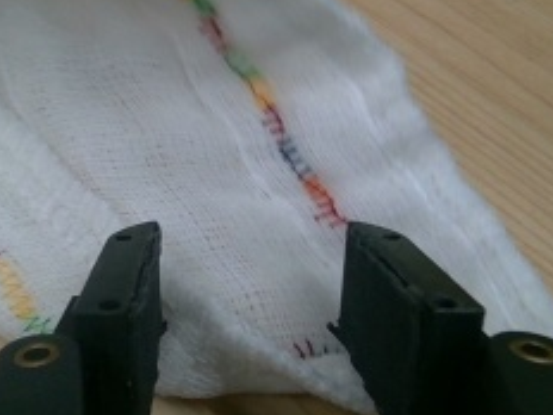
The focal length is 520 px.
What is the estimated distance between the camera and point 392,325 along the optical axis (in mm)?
79

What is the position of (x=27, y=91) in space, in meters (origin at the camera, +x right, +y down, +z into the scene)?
(-0.058, -0.027, 0.115)

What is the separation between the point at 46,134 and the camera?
4.31 inches

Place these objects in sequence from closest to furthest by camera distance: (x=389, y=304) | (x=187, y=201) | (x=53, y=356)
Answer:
1. (x=53, y=356)
2. (x=389, y=304)
3. (x=187, y=201)

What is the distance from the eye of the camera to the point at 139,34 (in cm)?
14.2

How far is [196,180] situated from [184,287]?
0.084ft

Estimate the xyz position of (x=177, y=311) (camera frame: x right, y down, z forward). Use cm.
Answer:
(-1.8, 1.9, 9.3)

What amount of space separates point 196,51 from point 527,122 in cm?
9.4

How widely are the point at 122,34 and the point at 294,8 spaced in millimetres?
49

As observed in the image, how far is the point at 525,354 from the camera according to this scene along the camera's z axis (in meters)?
0.07

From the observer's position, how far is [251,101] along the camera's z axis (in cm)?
12.8

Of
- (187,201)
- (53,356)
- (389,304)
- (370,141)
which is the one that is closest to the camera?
(53,356)

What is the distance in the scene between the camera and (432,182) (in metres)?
0.12

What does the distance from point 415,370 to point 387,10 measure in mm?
125

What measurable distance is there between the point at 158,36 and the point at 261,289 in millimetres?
83

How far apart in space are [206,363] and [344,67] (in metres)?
0.09

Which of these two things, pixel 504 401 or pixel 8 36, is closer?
pixel 504 401

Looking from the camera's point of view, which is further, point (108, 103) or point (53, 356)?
point (108, 103)

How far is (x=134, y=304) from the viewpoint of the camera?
68mm

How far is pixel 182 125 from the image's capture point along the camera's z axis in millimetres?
118

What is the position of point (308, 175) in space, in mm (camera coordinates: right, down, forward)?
(7, -7, 117)

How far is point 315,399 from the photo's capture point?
99 millimetres

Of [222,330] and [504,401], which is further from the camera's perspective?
[222,330]
